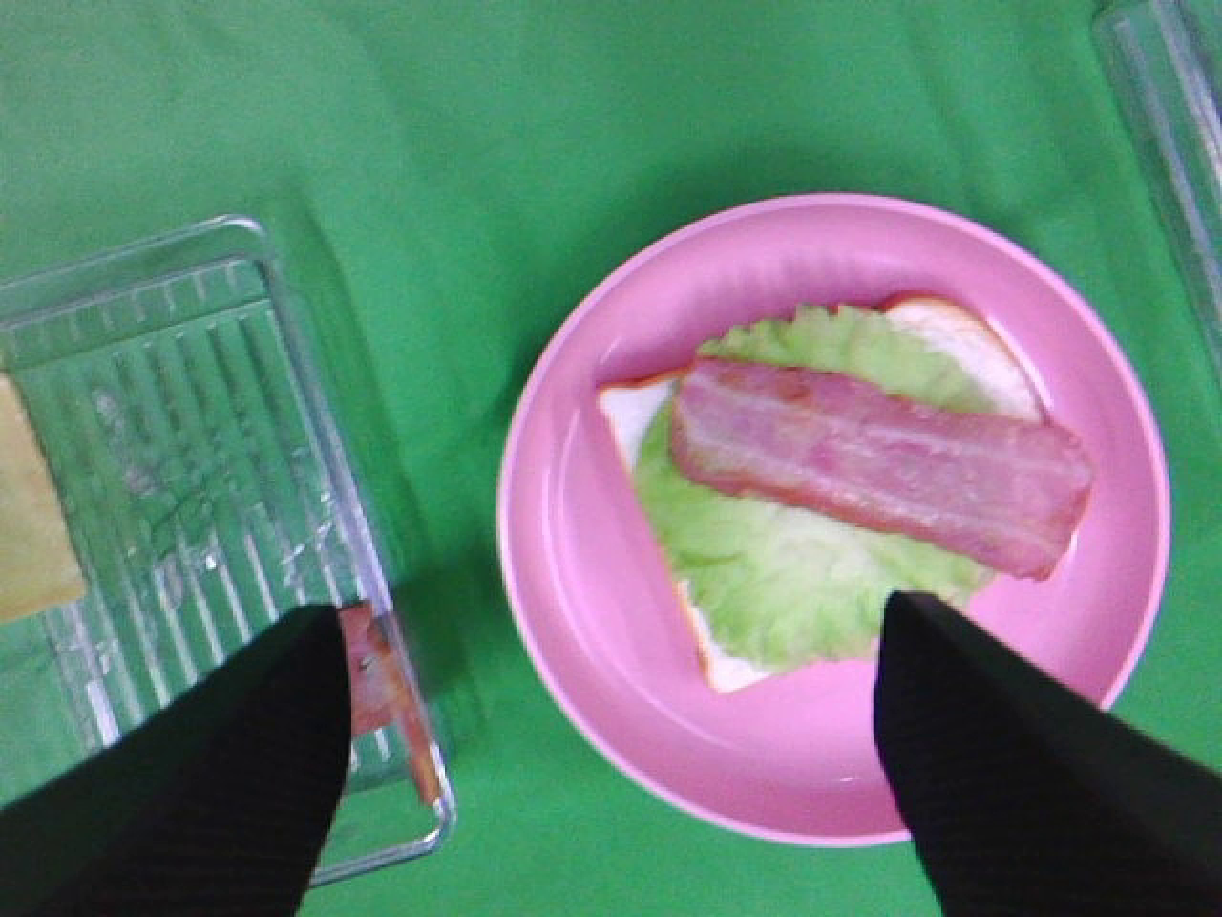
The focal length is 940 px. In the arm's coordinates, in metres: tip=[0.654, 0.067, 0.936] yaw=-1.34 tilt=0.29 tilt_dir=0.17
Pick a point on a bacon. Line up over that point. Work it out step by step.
Bacon: pixel (879, 461)
Spot straight below the gripper: (585, 468)
Error right in the image ≈ 0.091 m
Error up in the image ≈ 0.007 m
Image right, in the arm's axes = (cos(yaw), sin(yaw)) = (cos(-1.34), sin(-1.34)) = (0.229, -0.973)
Image up, in the arm's axes = (-sin(yaw), cos(yaw)) = (0.973, 0.229)
Move = error right × image right + error up × image up = 0.091 × (0.229, -0.973) + 0.007 × (0.973, 0.229) = (0.028, -0.087) m
New position = tip + move = (0.654, 0.067) + (0.028, -0.087) = (0.682, -0.020) m
Distance to move = √(0.028² + (-0.087)²) = 0.091 m
Lined up before the move (within 0.02 m)? 0.091 ≥ 0.02, so no
